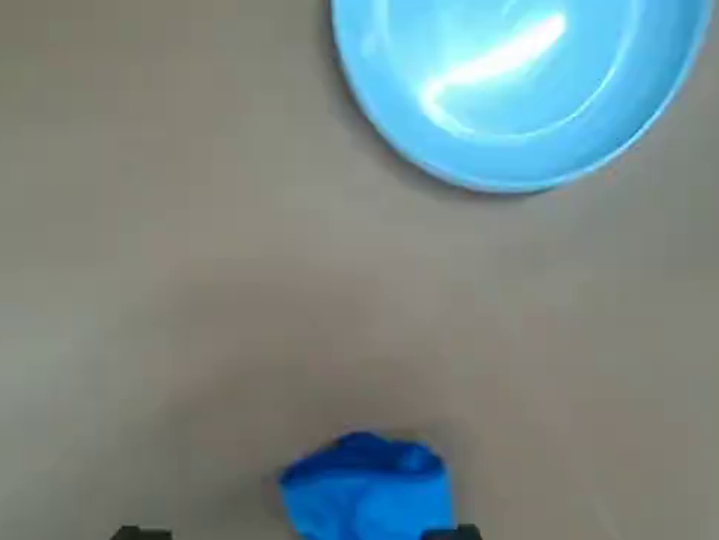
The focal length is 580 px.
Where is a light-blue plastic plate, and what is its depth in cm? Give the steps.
Location: (504, 92)
Endpoints: (355, 94), (673, 94)
Span in pixels = 673 - 355 = 318 px
Physical span ≈ 17.3 cm
Distance = focal length · physical span / span in pixels = 580 · 17.3 / 318 = 31.6 cm
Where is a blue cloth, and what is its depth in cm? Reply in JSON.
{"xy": [363, 499], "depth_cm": 33.9}
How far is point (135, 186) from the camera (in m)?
0.336
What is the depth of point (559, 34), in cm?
31.8
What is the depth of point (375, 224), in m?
0.344
